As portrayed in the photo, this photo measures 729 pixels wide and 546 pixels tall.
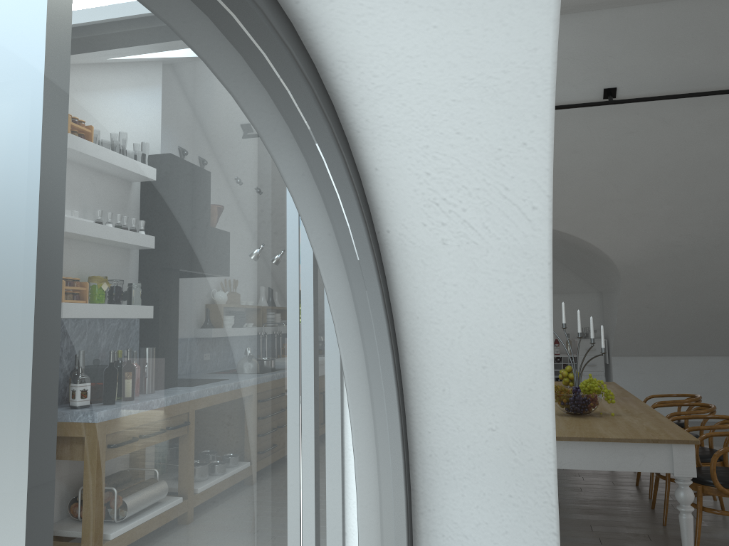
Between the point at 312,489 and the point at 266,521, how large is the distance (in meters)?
15.3

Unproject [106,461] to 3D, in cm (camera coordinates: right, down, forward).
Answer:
(-1292, 1038, 3160)

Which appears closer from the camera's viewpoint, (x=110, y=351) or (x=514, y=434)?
(x=514, y=434)

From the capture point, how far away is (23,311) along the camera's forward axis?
620 inches

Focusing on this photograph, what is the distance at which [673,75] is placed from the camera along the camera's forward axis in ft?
19.2

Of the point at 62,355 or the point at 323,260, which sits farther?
the point at 62,355

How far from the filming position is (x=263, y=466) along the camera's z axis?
96.1ft

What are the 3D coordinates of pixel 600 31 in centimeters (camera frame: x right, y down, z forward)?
(211, -199, 564)

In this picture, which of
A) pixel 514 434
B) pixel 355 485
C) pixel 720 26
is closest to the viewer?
pixel 514 434

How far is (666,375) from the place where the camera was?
9.06 meters

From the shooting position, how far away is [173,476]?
1227 inches

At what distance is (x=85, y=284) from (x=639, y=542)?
109 feet

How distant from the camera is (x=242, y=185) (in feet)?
107

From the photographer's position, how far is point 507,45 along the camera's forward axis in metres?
0.65

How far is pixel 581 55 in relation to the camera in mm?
5829

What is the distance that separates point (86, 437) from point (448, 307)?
34.8 m

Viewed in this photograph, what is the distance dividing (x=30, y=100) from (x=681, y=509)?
16477 mm

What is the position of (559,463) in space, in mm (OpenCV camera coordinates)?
(1118, 1206, 3623)

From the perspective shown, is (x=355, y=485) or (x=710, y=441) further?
(x=355, y=485)

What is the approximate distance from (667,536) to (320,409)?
13119mm

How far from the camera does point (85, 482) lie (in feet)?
101

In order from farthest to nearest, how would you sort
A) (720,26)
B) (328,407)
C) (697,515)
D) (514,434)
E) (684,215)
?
(328,407), (684,215), (720,26), (697,515), (514,434)

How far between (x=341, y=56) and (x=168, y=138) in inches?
1372
